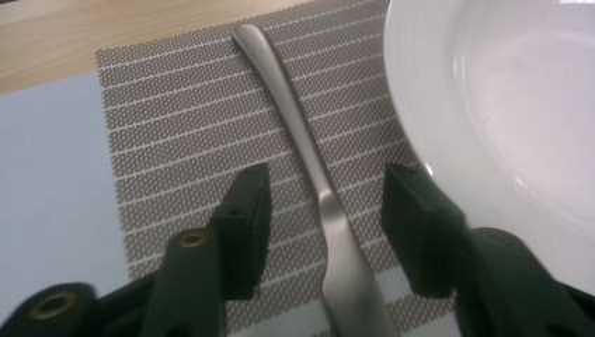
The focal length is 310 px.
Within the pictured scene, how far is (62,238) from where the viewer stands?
0.123 m

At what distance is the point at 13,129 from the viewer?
0.141m

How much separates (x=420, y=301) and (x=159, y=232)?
0.108 meters

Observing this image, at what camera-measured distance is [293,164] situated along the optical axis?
0.139 m

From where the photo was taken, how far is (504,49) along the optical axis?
6.04 inches

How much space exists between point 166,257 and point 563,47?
0.209 meters

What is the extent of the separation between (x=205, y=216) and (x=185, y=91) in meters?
0.065

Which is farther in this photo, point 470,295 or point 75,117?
point 75,117

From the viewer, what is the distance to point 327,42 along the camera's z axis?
0.165 m

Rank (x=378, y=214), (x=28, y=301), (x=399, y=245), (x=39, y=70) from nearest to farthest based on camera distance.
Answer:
1. (x=28, y=301)
2. (x=399, y=245)
3. (x=378, y=214)
4. (x=39, y=70)

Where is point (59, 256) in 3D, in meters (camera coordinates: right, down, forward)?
(-0.095, 0.035, 0.121)

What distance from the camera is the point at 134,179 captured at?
0.441 ft

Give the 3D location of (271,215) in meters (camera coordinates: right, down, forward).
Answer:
(-0.011, 0.019, 0.127)

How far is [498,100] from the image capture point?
5.71 inches

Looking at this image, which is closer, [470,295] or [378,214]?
[470,295]

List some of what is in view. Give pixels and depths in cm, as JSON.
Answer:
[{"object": "striped placemat", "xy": [174, 141], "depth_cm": 14.2}, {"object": "steel fork", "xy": [319, 174], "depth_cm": 13.5}, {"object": "white plate", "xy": [491, 90], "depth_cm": 14.6}]

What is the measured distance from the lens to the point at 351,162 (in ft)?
0.461
